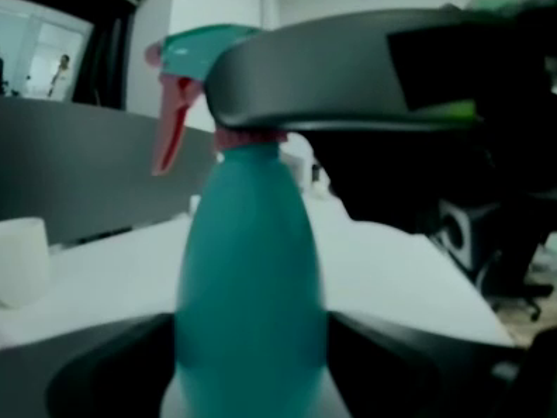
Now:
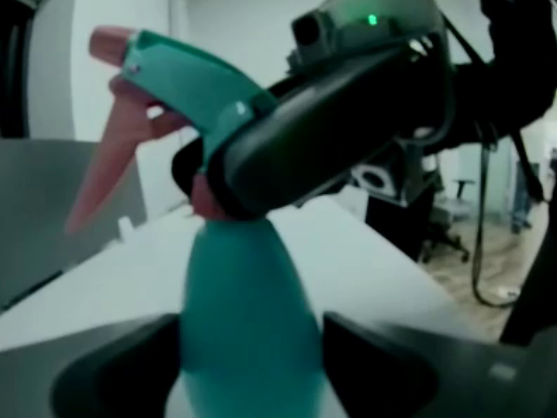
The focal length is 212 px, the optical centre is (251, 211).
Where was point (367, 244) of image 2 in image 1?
[428, 261]
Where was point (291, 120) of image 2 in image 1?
moved
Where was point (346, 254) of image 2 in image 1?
[402, 265]
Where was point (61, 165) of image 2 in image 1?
[150, 138]
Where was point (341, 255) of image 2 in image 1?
[396, 265]
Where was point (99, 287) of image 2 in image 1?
[160, 245]
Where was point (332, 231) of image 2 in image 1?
[394, 243]
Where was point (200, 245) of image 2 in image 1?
moved
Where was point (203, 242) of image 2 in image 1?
moved
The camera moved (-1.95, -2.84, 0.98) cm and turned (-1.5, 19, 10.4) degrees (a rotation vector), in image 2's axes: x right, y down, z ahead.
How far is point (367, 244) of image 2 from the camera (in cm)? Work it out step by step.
In image 1: (428, 261)
Lens distortion: too large to triangulate
Depth by eye ≈ 32.7 cm
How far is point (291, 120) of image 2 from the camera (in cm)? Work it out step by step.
In image 1: it moved, so can't triangulate
Depth by eye ≈ 5.0 cm
